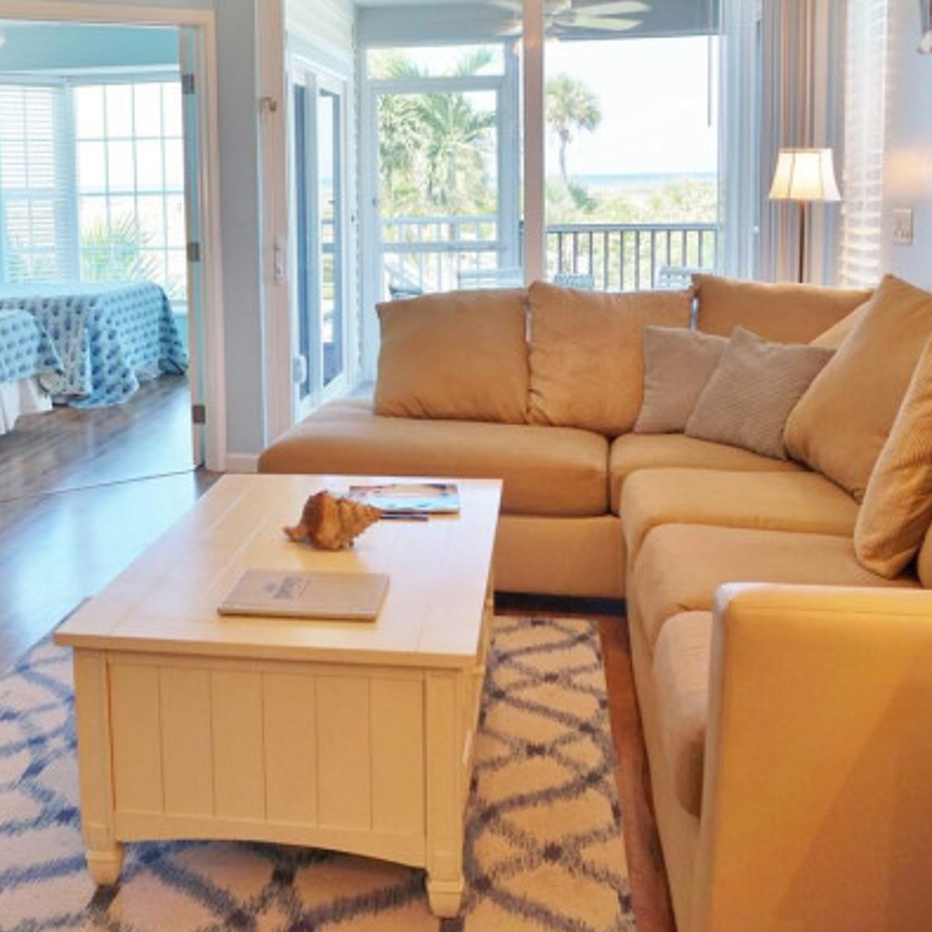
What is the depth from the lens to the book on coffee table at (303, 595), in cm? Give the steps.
Opposite edges: (228, 591), (386, 599)
Actual size parallel to the image plane ≈ 30.5 cm
Apparent size = √((386 - 228)² + (599 - 591)²) = 158 px
Focal length ≈ 1250 px
Depth = focal length × actual size / apparent size = 1250 × 30.5 / 158 = 241.3 cm
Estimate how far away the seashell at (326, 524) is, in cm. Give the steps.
Opposite edges: (284, 528), (370, 528)
Actual size parallel to the image plane ≈ 18.8 cm
Apparent size = 370 - 284 = 86 px
Depth = focal length × actual size / apparent size = 1250 × 18.8 / 86 = 273.3 cm
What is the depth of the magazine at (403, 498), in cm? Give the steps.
Opposite edges: (345, 495), (458, 492)
Actual size parallel to the image plane ≈ 28.5 cm
Apparent size = √((458 - 345)² + (495 - 492)²) = 113 px
Depth = focal length × actual size / apparent size = 1250 × 28.5 / 113 = 315.3 cm
